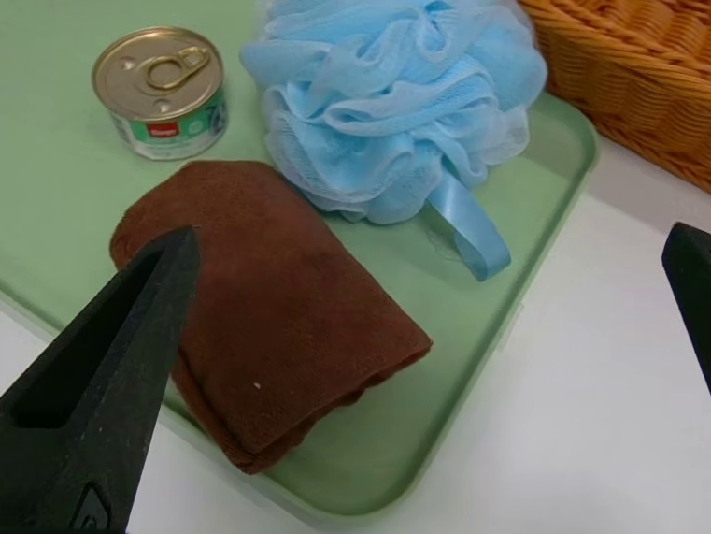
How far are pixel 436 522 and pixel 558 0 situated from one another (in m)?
0.24

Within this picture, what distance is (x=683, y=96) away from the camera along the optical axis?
0.885ft

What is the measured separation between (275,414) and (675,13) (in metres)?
0.38

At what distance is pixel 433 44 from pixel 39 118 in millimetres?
231

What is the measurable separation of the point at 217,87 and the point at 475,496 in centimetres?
23.1

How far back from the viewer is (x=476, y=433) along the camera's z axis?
0.884ft

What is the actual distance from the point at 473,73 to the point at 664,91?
0.10 metres

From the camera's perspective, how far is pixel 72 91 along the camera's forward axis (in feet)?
1.15

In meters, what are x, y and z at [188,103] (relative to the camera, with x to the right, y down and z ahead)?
(-0.083, -0.082, 0.306)

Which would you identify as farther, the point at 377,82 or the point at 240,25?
the point at 240,25

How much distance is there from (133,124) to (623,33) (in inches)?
9.34

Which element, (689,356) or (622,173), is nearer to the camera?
(689,356)

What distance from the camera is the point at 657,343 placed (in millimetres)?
293

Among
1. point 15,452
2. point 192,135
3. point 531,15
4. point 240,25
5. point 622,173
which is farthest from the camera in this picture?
point 240,25

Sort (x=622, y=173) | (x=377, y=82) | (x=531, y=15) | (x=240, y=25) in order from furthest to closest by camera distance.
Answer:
(x=240, y=25) > (x=622, y=173) > (x=531, y=15) > (x=377, y=82)

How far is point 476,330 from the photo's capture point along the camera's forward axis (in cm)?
29.1

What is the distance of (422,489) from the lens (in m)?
0.26

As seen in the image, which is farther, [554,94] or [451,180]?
[554,94]

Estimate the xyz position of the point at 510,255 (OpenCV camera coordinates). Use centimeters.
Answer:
(8.0, -0.6, 31.1)

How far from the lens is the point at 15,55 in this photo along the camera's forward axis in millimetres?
362

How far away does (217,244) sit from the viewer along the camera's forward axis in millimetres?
243

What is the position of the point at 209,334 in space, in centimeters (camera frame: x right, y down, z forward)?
(-5.5, 2.5, 23.1)

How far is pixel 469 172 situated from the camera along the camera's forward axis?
0.26m
